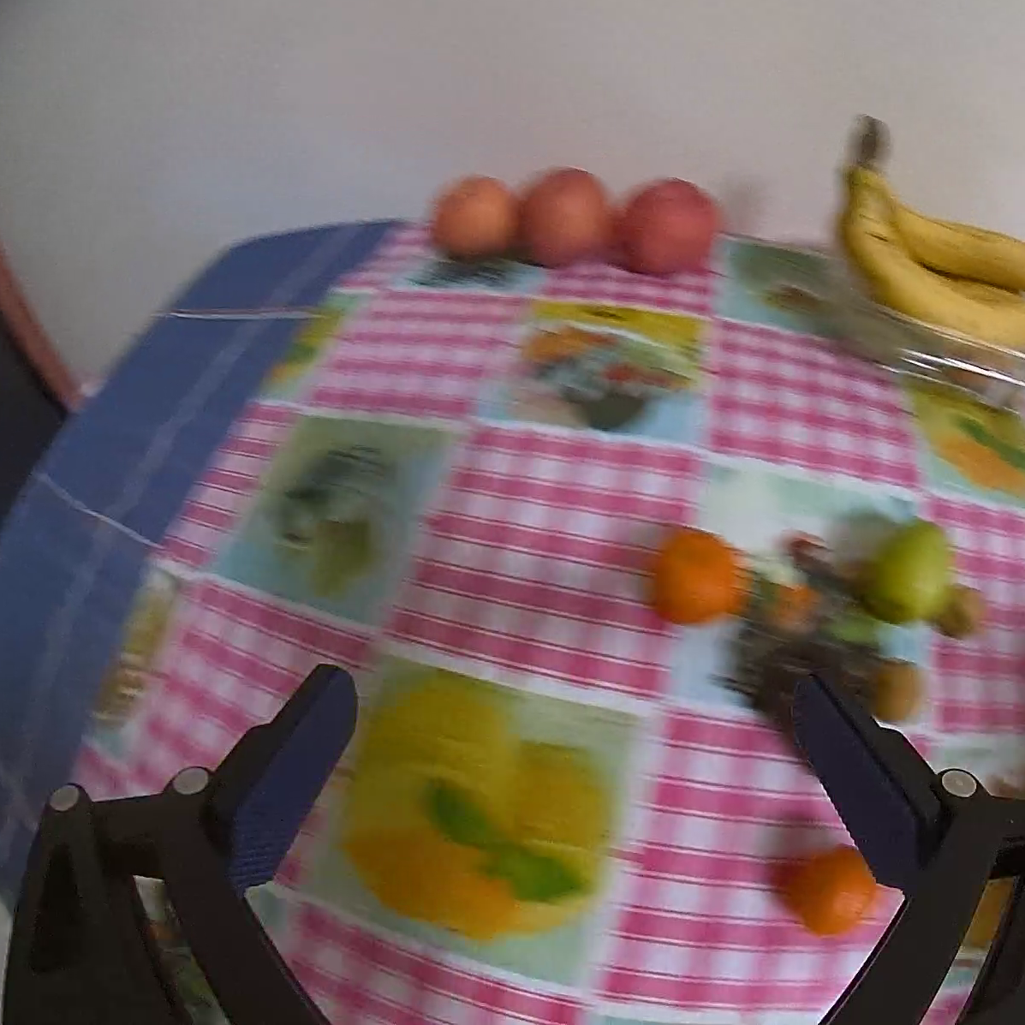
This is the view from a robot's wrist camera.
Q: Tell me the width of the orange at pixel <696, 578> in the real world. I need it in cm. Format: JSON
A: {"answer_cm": 3.6}
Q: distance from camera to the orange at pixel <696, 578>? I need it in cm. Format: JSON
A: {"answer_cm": 18.9}
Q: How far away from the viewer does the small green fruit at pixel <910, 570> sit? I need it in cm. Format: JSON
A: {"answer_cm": 17.7}
